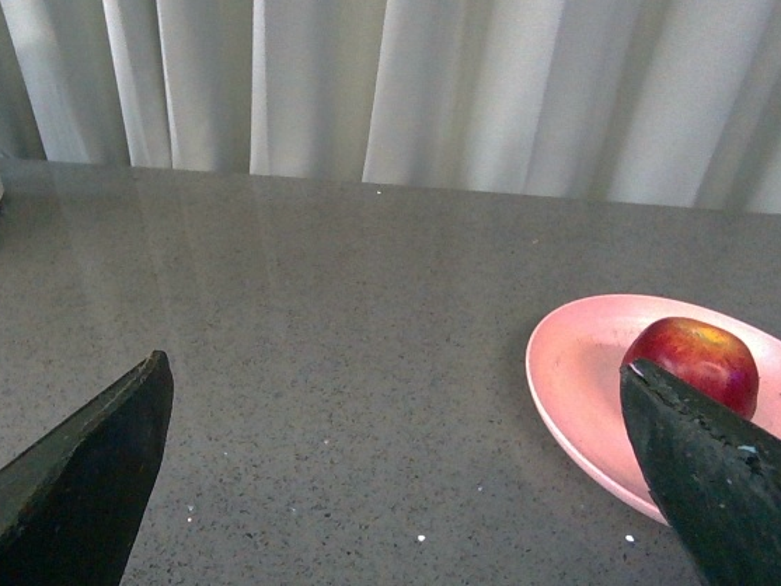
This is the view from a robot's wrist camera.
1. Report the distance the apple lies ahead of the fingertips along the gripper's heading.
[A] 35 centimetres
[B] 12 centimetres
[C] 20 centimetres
[C]
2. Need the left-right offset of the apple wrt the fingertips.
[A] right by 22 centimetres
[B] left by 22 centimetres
[A]
